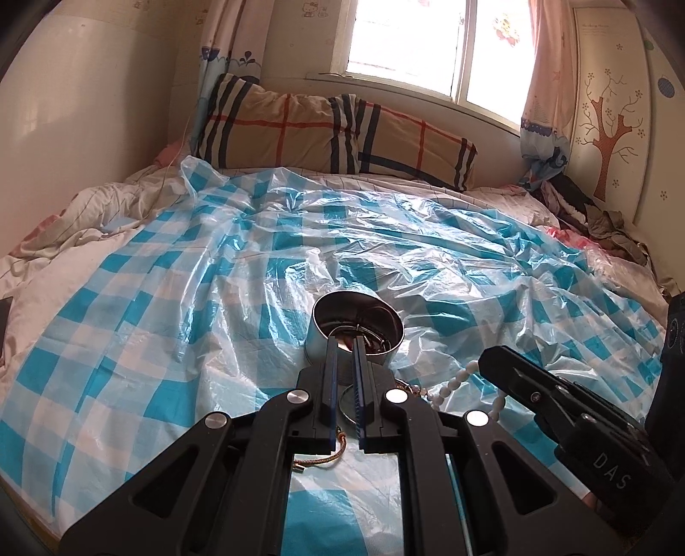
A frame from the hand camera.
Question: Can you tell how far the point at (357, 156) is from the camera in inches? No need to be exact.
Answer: Roughly 38 in.

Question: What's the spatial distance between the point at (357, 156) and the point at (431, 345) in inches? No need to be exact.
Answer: roughly 34 in

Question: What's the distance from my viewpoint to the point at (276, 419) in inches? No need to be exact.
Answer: Roughly 3 in.

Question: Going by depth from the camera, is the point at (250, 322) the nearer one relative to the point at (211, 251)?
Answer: yep

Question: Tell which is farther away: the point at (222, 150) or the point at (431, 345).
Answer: The point at (222, 150) is deeper.

